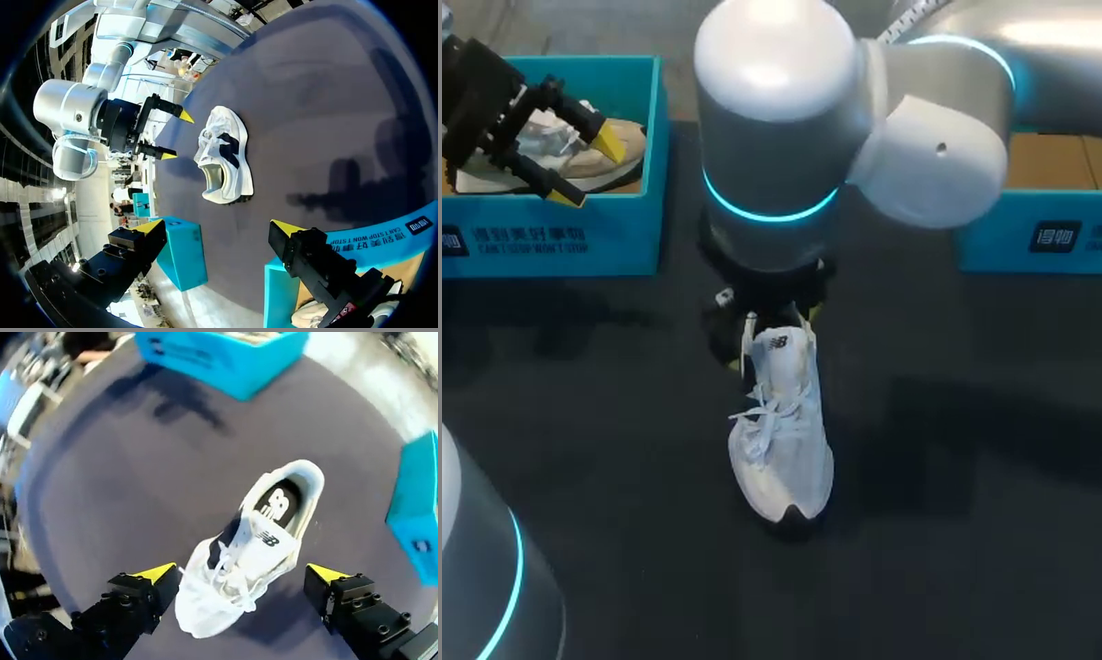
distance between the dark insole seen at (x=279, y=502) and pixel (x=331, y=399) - 32.9 centimetres
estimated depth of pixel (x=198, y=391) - 33.6 centimetres
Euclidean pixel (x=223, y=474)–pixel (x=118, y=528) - 21.2 centimetres
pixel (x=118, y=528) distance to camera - 28.1 centimetres
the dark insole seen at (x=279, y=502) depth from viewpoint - 24.3 centimetres
